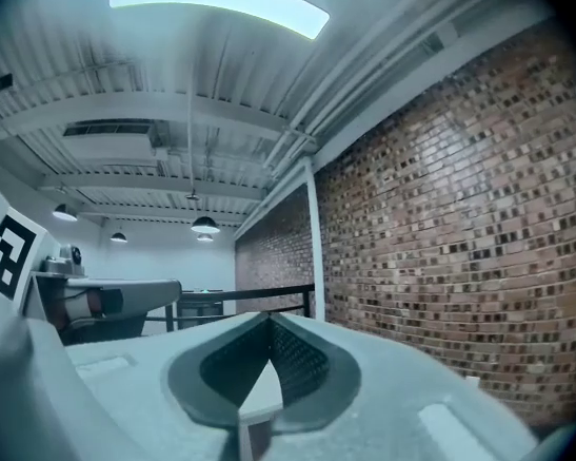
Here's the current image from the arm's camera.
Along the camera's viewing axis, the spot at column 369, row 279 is 128.0 cm out.
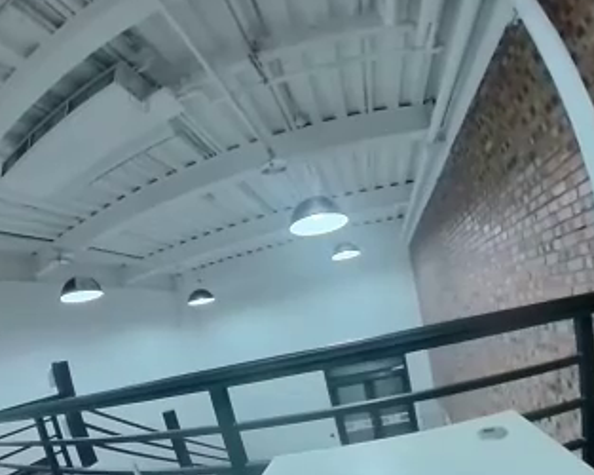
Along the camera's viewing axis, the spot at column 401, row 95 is 263.1 cm out.
